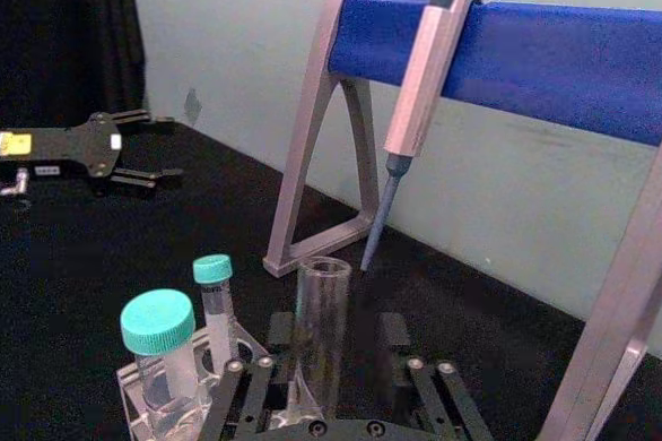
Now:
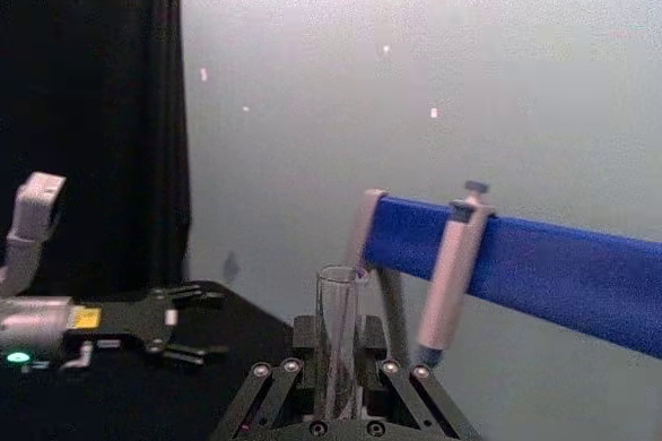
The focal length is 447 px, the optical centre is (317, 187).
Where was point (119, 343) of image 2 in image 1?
[58, 169]
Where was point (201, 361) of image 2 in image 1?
[153, 184]
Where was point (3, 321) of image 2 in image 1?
out of view
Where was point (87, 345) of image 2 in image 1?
[22, 172]
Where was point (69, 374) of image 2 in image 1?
[11, 204]
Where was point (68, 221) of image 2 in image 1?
[1, 60]
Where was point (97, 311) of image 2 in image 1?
[28, 137]
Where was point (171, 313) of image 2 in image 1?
[115, 138]
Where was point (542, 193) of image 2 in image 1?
out of view
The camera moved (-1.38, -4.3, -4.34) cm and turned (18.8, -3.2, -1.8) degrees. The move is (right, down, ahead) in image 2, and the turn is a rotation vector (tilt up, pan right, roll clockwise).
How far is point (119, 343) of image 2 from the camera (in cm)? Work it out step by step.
In image 1: (58, 169)
Lens distortion: small
Corrected for the turn = (58, 169) rotated by (-18.8, 3.2, 1.8) degrees = (80, 310)
Disparity in x = 80 − 119 = -39 px
Pixels from centre = 80 − 317 = -237 px
Depth = (focal length × move right − pixels from centre × move ahead) ÷ disparity = (447 × (-1.38) − (-237) × (-4.34)) ÷ (-39) = (-616.86 − 1028.58) ÷ (-39) = -1645.44 ÷ (-39) = 42.2 cm
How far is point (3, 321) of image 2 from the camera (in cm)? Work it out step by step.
In image 1: out of view, so can't triangulate
Depth ≈ 38.7 cm
